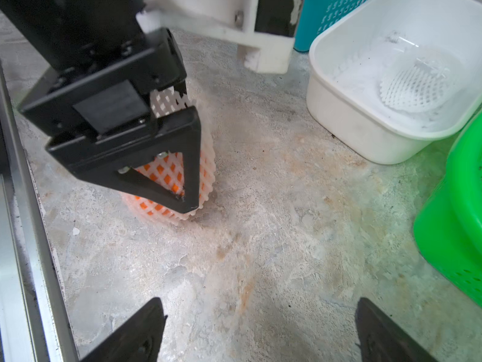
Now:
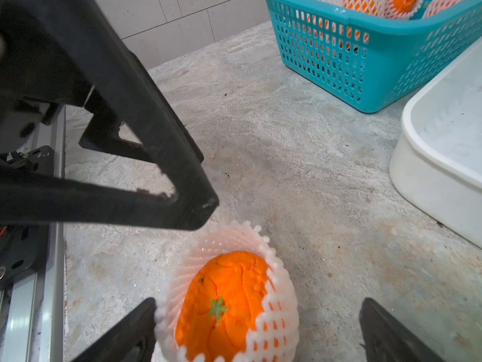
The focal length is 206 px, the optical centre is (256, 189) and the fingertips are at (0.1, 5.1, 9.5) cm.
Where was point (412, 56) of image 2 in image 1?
[329, 0]
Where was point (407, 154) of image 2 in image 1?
[311, 80]
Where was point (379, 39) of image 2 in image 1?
out of view
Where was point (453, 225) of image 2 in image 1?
[340, 136]
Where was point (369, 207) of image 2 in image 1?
[289, 124]
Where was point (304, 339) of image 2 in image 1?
[232, 205]
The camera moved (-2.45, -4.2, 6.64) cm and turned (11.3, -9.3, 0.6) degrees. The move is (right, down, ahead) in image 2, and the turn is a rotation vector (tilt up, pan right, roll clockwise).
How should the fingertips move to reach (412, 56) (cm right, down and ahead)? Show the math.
In image 1: (329, 0)
Lens distortion: small
Without the rotation = (329, 0) rotated by (-11.3, 9.3, -0.6) degrees = (354, 54)
Disparity in x = 354 - 412 = -58 px
Pixels from centre = 354 - 256 = 98 px
Depth = (focal length * move right - pixels from centre * move ahead) / disparity = (206 * (-2.45) - 98 * 6.64) / (-58) = (-504.7 - 650.72) / (-58) = -1155.42 / (-58) = 19.9 cm
Right of the camera ~ 15.1 cm
Down from the camera ~ -12.0 cm
From the fingertips = (right, down, depth) - fingertips = (15.1, -12.0, 19.9) - (0.1, 5.1, 9.5) = (15.0, -17.1, 10.4) cm
Between the fingers? no
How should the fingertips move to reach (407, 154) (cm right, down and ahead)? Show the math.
In image 1: (311, 80)
Lens distortion: small
Without the rotation = (311, 80) rotated by (-11.3, 9.3, -0.6) degrees = (342, 123)
Disparity in x = 342 - 407 = -65 px
Pixels from centre = 342 - 256 = 86 px
Depth = (focal length * move right - pixels from centre * move ahead) / disparity = (206 * (-2.45) - 86 * 6.64) / (-65) = (-504.7 - 571.04) / (-65) = -1075.74 / (-65) = 16.5 cm
Right of the camera = (x - centre x) * depth / focal length = (407 - 256) * 16.5 / 206 = 12.1 cm
Down from the camera = (y - centre y) * depth / focal length = (154 - 189) * 16.5 / 206 = -2.8 cm
From the fingertips = (right, down, depth) - fingertips = (12.1, -2.8, 16.5) - (0.1, 5.1, 9.5) = (12.0, -7.9, 7.0) cm
Between the fingers? no
